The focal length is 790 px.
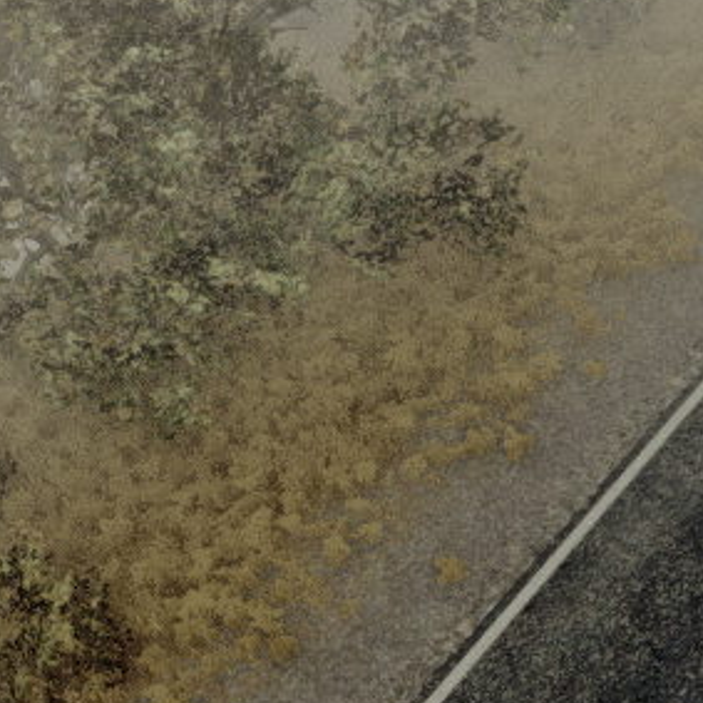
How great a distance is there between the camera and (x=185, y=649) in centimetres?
1143

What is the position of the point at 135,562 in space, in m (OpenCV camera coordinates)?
(-3.68, 3.60, 12.70)

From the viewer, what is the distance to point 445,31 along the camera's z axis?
17186mm

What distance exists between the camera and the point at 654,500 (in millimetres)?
12443

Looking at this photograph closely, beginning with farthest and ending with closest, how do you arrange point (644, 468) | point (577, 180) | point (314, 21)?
point (314, 21) > point (577, 180) > point (644, 468)

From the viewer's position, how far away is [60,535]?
43.8 ft

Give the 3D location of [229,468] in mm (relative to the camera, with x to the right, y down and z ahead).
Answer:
(-2318, 2200, 14381)

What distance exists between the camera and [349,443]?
14.3 meters

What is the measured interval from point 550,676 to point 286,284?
6.71 meters

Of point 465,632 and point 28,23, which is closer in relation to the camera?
point 28,23

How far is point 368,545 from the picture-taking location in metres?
12.7

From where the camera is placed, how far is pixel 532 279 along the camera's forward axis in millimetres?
17437

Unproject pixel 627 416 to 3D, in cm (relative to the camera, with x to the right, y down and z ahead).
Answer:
(429, 118, 1416)

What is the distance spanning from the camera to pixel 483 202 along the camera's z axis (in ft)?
46.9

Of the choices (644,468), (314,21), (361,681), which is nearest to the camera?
(361,681)

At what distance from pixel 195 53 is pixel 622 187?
452 inches

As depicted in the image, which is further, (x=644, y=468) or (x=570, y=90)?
(x=570, y=90)

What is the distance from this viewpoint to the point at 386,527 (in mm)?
12973

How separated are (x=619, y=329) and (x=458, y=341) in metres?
2.80

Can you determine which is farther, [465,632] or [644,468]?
[644,468]

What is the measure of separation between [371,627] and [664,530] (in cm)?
425

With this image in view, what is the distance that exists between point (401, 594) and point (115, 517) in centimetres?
525

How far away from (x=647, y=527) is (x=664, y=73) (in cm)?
1537
